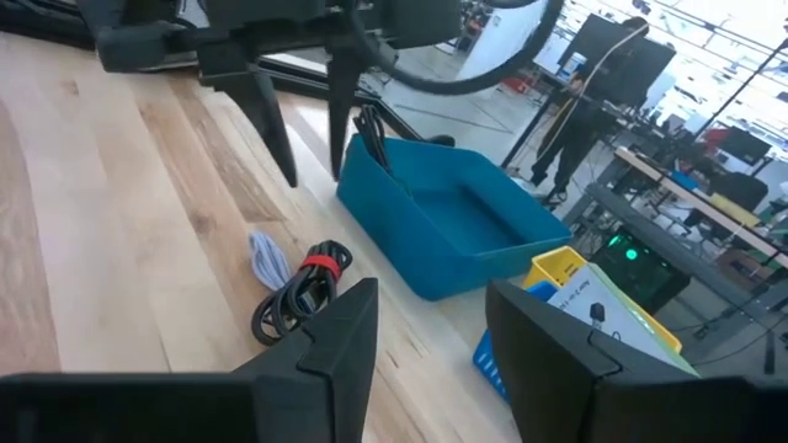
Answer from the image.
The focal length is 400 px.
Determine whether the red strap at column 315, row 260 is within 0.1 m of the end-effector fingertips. No.
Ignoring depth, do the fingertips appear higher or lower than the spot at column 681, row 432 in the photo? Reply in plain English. In the photo, the fingertips appear higher than the spot at column 681, row 432.
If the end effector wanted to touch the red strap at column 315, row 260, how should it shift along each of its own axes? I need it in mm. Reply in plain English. Measured from the fingertips in the end effector's frame, the red strap at column 315, row 260 lies 66 mm left, 65 mm down and 155 mm forward.
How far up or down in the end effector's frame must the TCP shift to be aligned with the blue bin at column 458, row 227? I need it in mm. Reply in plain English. For the arm to point straight at the blue bin at column 458, row 227, its up/down shift in the gripper frame is 130 mm down.
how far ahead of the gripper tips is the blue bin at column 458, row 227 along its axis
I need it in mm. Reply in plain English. The approach depth from the fingertips to the blue bin at column 458, row 227 is about 389 mm.
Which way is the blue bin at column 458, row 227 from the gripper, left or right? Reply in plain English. To center on the blue bin at column 458, row 227, the arm must translate right.
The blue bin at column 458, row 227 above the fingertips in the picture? Yes.
